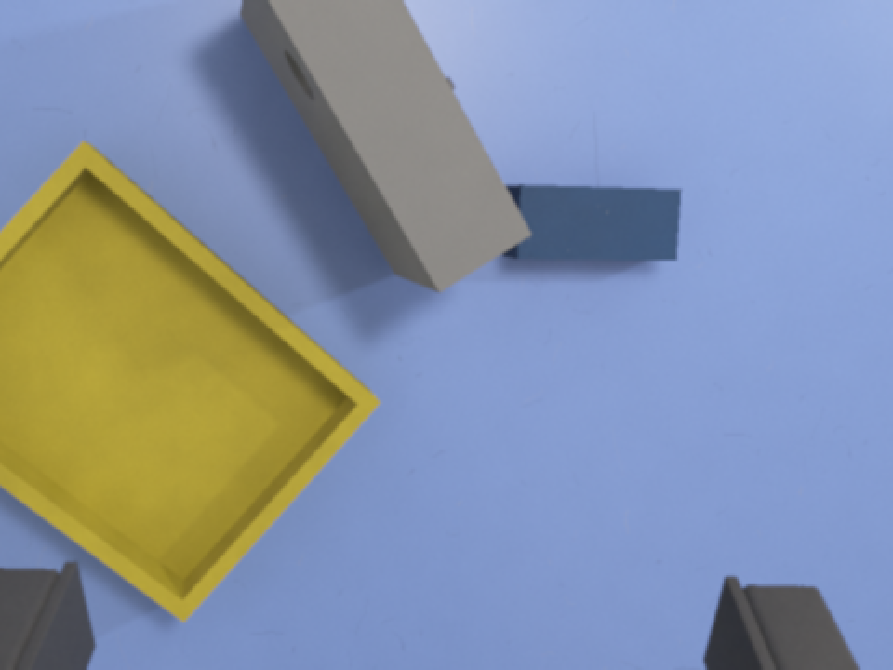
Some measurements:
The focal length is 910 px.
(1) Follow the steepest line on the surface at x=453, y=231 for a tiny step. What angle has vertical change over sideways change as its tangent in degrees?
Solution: about 0°
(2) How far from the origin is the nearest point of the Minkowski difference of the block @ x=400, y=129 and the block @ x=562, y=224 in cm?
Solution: about 1.5cm
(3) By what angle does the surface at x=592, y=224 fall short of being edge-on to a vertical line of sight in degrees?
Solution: about 90°
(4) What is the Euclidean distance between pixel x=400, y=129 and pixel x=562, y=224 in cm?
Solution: about 10.2cm
